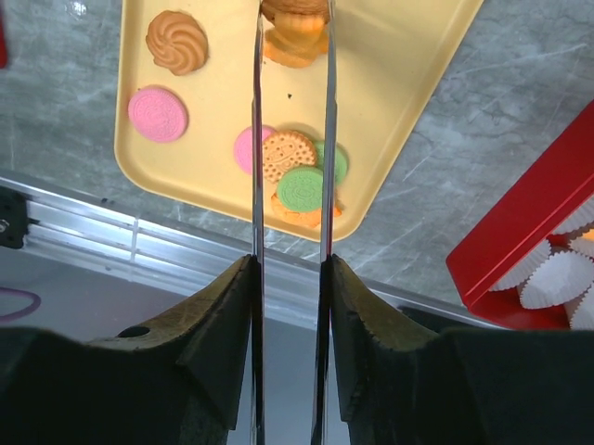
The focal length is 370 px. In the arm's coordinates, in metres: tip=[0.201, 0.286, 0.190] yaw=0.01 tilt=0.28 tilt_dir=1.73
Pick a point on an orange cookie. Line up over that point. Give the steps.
Orange cookie: pixel (288, 148)
Spot straight below the gripper: (308, 122)
Error right in the image ≈ -0.015 m
Error up in the image ≈ -0.015 m
Image right, in the arm's axes = (cos(yaw), sin(yaw)) = (cos(0.01), sin(0.01)) = (1.000, 0.010)
Image up, in the arm's axes = (-sin(yaw), cos(yaw)) = (-0.010, 1.000)
Move = error right × image right + error up × image up = -0.015 × (1.000, 0.010) + (-0.015) × (-0.010, 1.000) = (-0.015, -0.015) m
Goal = tip + move = (0.201, 0.286) + (-0.015, -0.015) = (0.186, 0.271) m
Length of the move = √((-0.015)² + (-0.015)²) = 0.021 m
Already lined up (within 0.02 m)? 0.021 ≥ 0.02, so no
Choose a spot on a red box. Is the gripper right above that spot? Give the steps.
Red box: pixel (555, 185)
Spot straight below the gripper: (308, 122)
Error right in the image ≈ 0.194 m
Error up in the image ≈ -0.037 m
Image right, in the arm's axes = (cos(yaw), sin(yaw)) = (cos(0.01), sin(0.01)) = (1.000, 0.010)
Image up, in the arm's axes = (-sin(yaw), cos(yaw)) = (-0.010, 1.000)
Move = error right × image right + error up × image up = 0.194 × (1.000, 0.010) + (-0.037) × (-0.010, 1.000) = (0.194, -0.035) m
Goal = tip + move = (0.201, 0.286) + (0.194, -0.035) = (0.395, 0.251) m
Length of the move = √(0.194² + (-0.035)²) = 0.197 m
Lined up (within 0.02 m)? 0.197 ≥ 0.02, so no
